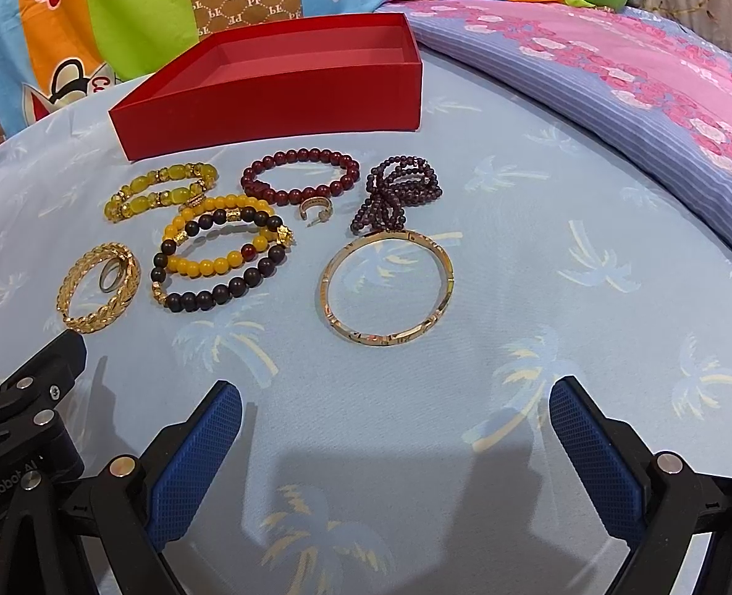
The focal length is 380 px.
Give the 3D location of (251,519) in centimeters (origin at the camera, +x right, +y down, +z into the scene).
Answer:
(-3.8, 7.1, 10.4)

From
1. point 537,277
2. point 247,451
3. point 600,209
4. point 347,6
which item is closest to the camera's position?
point 247,451

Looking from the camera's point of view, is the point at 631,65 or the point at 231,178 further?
the point at 631,65

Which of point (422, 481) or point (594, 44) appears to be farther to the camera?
point (594, 44)

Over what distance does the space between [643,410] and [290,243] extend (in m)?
0.171

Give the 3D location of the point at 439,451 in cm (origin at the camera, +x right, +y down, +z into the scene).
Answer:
(2.3, 5.0, 11.6)

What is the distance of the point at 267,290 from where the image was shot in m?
0.166

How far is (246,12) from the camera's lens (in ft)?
1.217

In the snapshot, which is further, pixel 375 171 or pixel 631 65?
pixel 631 65

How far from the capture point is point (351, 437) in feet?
0.399

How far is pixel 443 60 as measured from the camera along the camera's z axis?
354mm

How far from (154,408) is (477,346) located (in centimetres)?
12.9

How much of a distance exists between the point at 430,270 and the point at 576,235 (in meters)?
0.081

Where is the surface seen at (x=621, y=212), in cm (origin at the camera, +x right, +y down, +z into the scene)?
(14.8, -4.8, 18.2)

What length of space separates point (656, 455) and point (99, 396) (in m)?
0.196

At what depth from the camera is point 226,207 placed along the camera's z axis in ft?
0.670

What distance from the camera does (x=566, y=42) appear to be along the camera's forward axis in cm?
31.7

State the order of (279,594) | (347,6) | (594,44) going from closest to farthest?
1. (279,594)
2. (594,44)
3. (347,6)

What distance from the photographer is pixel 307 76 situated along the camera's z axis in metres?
0.215

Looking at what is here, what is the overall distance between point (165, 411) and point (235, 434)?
0.145 feet

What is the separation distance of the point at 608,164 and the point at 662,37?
1.940 feet

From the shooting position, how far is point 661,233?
6.67 inches

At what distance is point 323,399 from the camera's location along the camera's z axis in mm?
132
